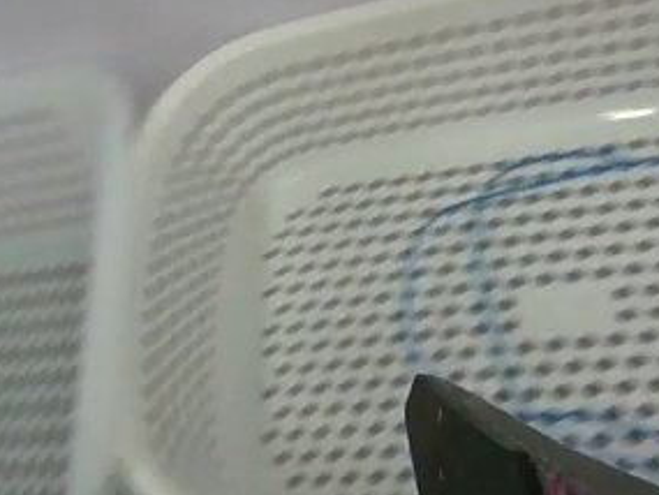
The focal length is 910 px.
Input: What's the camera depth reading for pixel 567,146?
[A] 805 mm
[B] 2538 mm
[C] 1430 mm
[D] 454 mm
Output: D
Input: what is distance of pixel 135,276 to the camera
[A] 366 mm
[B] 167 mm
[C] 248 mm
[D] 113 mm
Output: A
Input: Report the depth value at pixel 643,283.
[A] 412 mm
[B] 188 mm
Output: A
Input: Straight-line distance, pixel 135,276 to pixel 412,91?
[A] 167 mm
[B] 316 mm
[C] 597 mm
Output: A
